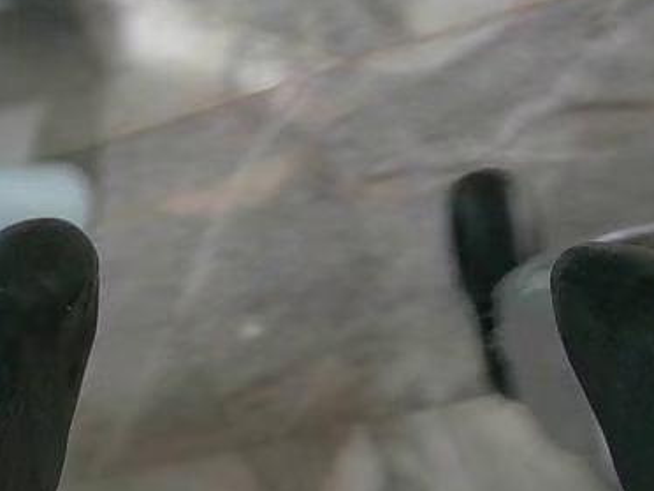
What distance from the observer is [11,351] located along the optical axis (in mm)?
67

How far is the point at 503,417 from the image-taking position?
2.074 ft

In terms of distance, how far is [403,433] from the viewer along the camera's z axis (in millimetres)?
646

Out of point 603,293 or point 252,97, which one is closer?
point 603,293

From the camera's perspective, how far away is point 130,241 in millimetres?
669

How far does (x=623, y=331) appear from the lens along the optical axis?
87 millimetres

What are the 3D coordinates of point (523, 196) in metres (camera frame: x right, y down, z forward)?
(0.166, -0.043, 0.616)

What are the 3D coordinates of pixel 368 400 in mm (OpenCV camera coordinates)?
(36, 138, 648)

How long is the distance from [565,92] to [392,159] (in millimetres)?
153

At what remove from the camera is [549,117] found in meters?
0.608

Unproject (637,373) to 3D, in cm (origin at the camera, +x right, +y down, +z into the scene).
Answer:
(3.6, 1.5, 8.5)

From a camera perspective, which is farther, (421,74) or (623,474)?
(421,74)

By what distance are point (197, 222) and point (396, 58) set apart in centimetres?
23.2

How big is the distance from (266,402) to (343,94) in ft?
0.950

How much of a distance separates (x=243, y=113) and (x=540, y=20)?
0.268 m

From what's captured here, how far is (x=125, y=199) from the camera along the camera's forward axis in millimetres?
667

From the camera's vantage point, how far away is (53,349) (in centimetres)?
7.8

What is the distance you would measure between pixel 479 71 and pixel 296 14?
0.168 m

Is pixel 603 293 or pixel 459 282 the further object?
pixel 459 282

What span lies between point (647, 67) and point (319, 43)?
275mm

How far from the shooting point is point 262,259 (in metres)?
0.650
